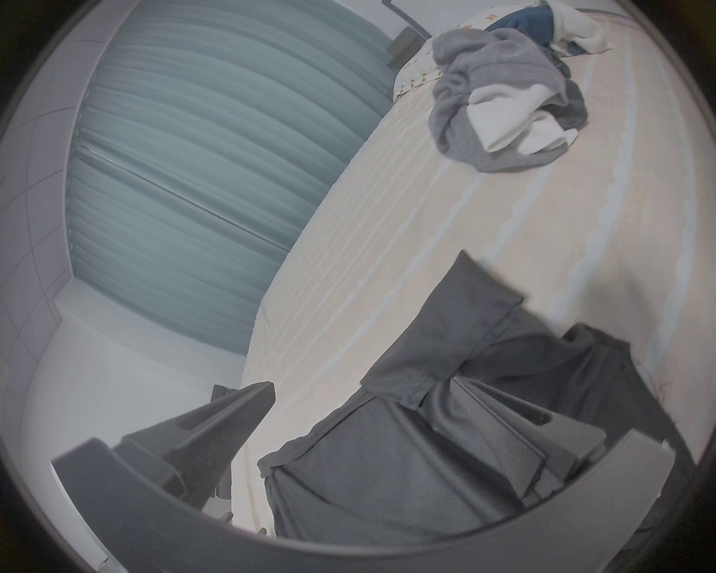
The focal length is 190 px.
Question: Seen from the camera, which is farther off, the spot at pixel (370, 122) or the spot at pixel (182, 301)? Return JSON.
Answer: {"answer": "spot at pixel (182, 301)"}

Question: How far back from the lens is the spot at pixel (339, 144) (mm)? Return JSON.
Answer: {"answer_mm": 1095}

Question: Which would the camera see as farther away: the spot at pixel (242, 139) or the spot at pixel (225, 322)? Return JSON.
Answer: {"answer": "spot at pixel (225, 322)"}

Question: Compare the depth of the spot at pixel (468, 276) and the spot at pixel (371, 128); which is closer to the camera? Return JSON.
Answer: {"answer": "spot at pixel (468, 276)"}

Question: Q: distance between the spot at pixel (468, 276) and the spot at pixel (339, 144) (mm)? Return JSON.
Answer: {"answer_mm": 1363}

